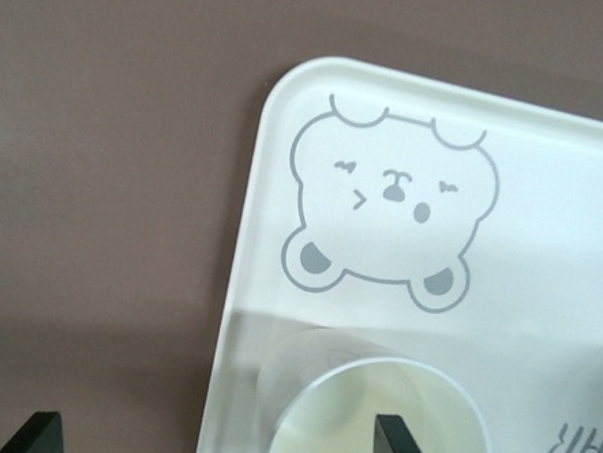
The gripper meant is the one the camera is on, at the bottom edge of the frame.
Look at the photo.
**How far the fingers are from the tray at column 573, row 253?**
205 millimetres

